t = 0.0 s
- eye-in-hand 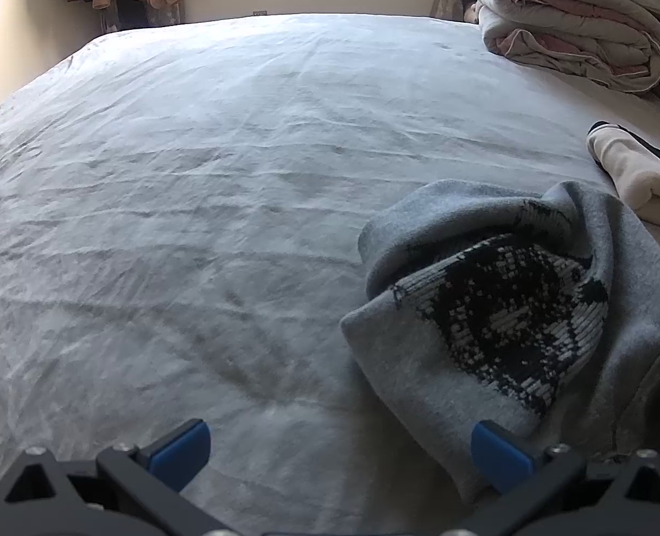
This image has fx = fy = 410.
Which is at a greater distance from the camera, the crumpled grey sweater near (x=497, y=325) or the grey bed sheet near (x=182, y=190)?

grey bed sheet

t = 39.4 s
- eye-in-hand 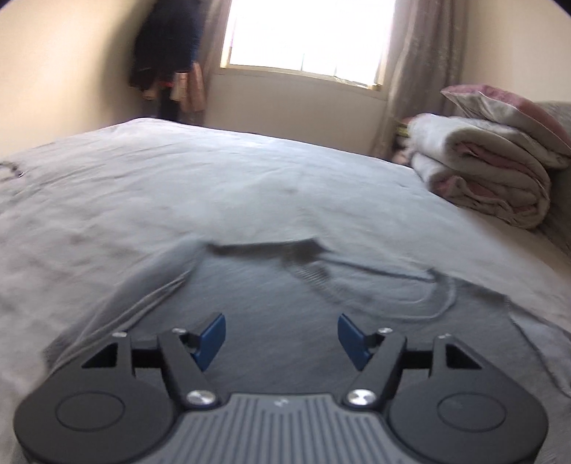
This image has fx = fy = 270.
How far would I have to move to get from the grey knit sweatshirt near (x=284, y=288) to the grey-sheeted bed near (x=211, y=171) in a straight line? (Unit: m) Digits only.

0.378

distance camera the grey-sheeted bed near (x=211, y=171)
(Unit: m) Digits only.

0.526

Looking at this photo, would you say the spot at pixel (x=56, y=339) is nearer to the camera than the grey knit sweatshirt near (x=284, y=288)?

yep

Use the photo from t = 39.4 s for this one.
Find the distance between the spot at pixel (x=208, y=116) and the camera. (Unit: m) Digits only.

2.136

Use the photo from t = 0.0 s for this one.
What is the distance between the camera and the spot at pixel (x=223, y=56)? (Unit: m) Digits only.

0.674

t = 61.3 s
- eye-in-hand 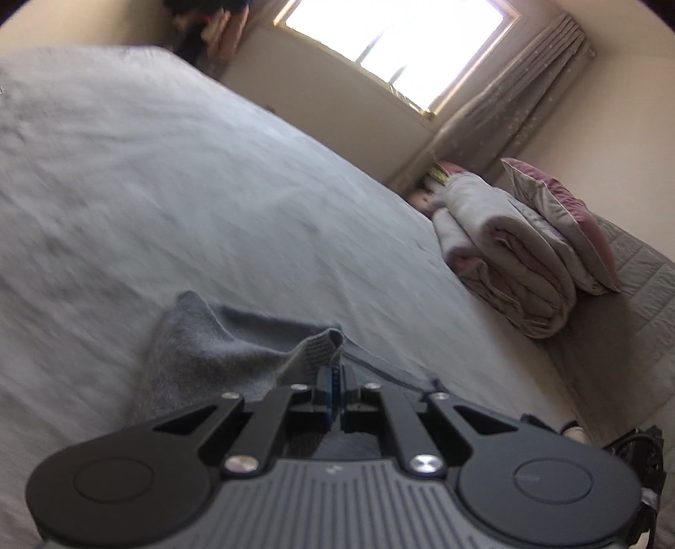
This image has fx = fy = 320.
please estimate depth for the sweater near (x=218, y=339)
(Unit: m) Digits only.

0.186

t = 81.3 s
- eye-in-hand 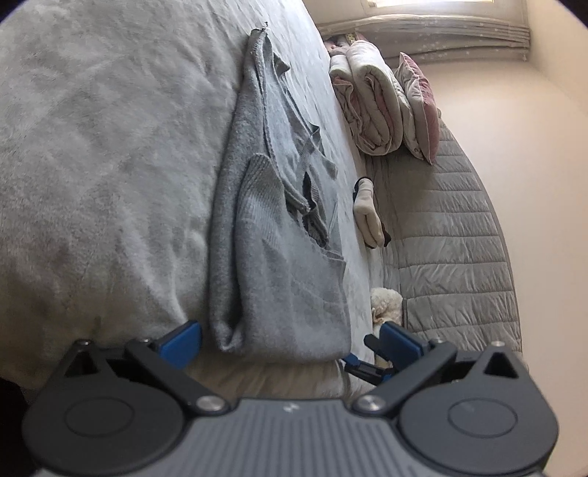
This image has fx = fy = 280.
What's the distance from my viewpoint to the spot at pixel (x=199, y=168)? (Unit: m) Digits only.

0.161

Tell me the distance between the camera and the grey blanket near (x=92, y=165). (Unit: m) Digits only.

0.086

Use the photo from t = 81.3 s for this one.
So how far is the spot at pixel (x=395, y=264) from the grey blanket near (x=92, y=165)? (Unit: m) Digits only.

1.082

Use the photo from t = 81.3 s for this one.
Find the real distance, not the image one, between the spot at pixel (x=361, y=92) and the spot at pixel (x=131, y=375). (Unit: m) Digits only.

1.244

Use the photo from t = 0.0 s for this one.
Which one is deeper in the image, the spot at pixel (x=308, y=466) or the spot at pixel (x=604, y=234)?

spot at pixel (x=604, y=234)

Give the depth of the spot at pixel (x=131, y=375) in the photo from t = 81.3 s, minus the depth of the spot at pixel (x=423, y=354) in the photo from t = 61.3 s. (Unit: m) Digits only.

-0.307

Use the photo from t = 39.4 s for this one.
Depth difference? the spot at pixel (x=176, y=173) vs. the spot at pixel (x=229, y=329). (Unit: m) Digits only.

0.316

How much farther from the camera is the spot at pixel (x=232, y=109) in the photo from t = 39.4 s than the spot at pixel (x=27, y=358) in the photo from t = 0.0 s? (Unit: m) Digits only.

1.886

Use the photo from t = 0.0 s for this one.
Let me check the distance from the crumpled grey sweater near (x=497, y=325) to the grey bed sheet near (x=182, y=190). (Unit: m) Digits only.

0.285

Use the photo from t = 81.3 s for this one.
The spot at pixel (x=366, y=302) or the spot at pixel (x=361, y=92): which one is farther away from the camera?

spot at pixel (x=361, y=92)

